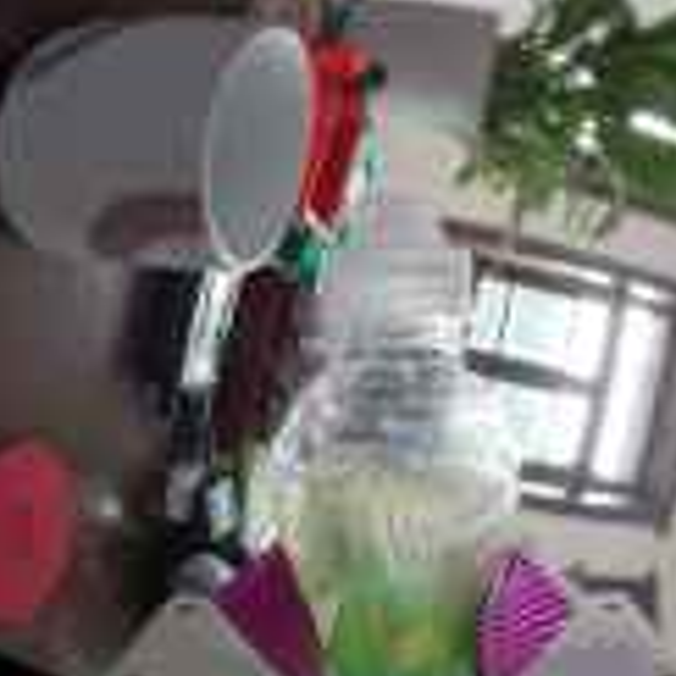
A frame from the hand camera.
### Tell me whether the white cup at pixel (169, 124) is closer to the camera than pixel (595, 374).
Yes.

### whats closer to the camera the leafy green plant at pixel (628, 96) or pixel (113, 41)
Pixel (113, 41).

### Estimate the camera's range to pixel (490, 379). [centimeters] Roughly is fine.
332 cm.

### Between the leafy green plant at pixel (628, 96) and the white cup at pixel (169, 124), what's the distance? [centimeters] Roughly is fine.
43 cm.

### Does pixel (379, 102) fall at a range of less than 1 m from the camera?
Yes.

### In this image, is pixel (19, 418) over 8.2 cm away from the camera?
Yes.

